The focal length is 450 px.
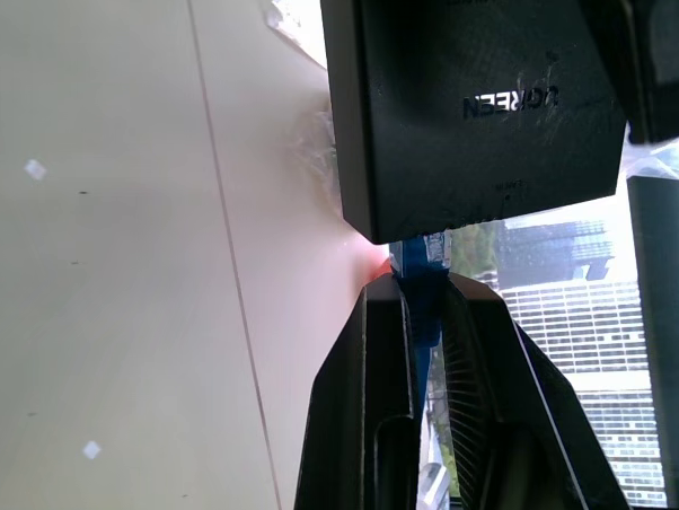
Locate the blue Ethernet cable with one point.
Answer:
[420, 261]

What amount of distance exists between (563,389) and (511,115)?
4.4 cm

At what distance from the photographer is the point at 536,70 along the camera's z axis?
0.234 feet

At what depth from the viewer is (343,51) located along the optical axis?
7.0 cm

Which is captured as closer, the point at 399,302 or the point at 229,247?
the point at 399,302

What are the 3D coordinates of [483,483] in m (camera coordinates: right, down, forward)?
(0.021, 0.033, 0.064)

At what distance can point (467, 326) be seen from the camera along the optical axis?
71mm

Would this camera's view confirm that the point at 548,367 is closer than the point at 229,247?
Yes

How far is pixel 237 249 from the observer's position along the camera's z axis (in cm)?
28.3

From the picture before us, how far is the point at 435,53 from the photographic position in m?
0.067

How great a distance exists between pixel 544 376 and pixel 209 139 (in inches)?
10.17

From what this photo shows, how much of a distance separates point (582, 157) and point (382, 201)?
0.037 meters

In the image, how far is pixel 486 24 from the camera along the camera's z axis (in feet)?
0.221

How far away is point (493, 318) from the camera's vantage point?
0.072 meters

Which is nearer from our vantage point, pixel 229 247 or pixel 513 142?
pixel 513 142

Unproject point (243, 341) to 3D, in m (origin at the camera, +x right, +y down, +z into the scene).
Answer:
(-0.061, 0.055, 0.280)

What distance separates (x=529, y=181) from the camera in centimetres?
7.8

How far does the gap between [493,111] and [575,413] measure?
0.157 ft
